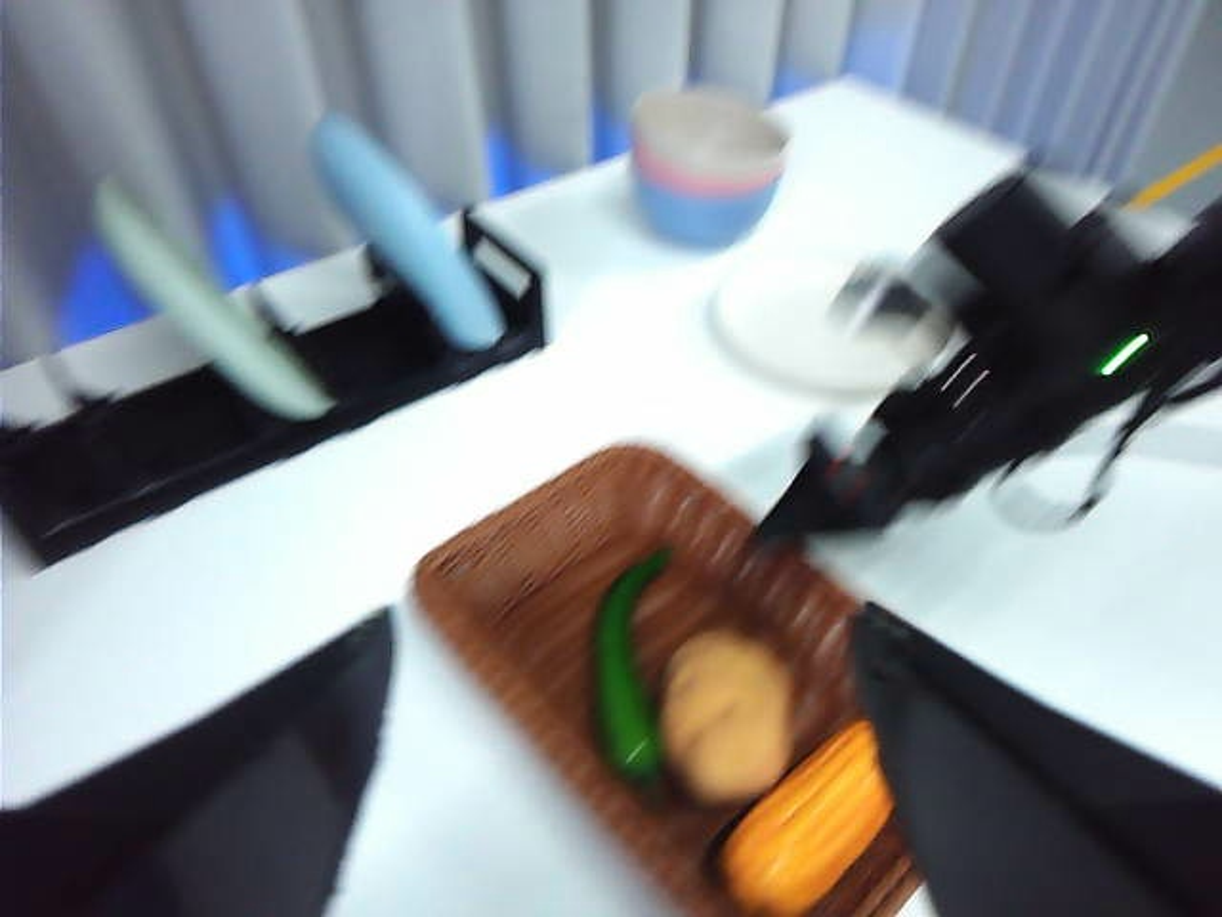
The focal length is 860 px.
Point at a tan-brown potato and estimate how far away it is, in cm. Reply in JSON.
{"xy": [730, 713], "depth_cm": 44.5}
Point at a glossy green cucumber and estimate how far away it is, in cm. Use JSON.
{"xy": [625, 673], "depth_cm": 49.8}
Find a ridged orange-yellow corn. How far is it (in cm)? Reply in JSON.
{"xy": [802, 845], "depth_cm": 40.4}
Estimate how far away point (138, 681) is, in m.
0.512
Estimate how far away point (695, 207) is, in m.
0.801
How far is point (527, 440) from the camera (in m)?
0.664
